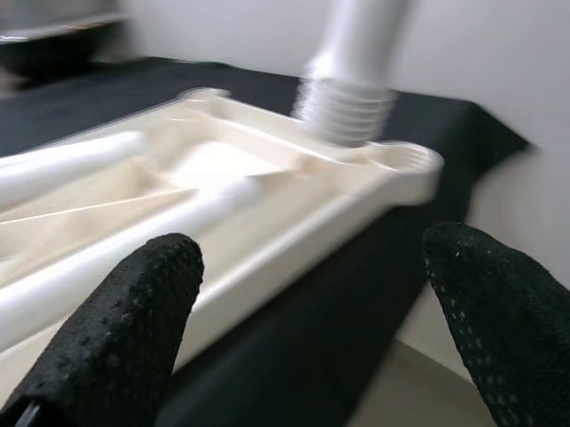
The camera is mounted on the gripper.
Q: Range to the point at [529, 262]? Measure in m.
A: 0.073
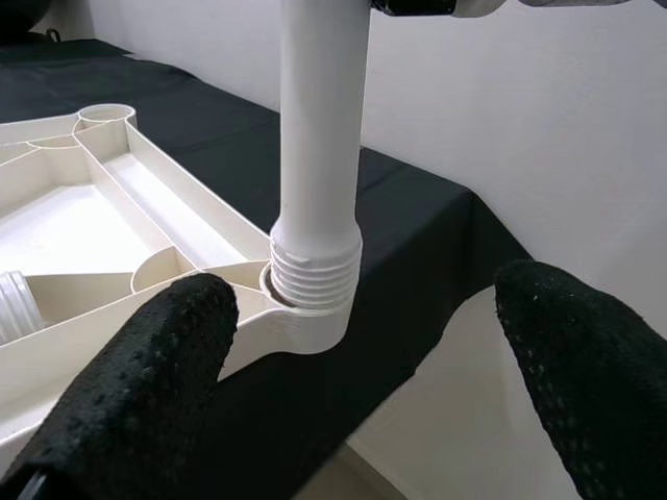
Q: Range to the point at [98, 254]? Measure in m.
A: 0.293
